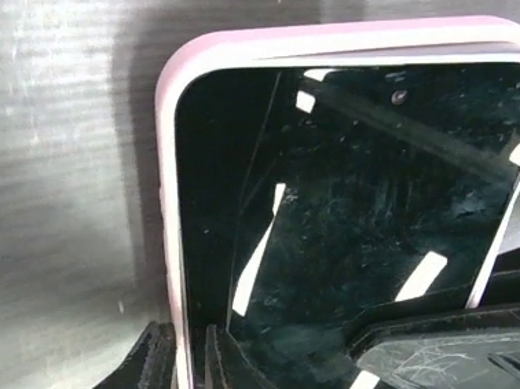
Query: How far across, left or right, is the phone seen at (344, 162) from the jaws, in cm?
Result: Right by 3.5 centimetres
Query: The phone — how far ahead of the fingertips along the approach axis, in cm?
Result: 1.1 centimetres
